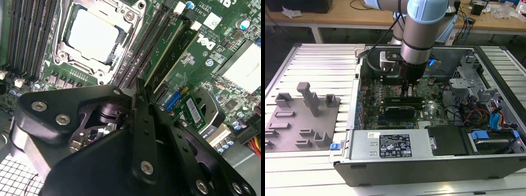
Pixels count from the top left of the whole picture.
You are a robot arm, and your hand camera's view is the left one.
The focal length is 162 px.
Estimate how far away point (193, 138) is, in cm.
10.6
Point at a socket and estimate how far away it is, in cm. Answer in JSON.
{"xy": [95, 34], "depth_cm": 16.0}
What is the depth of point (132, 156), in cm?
6.5
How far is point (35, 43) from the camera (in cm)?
17.4
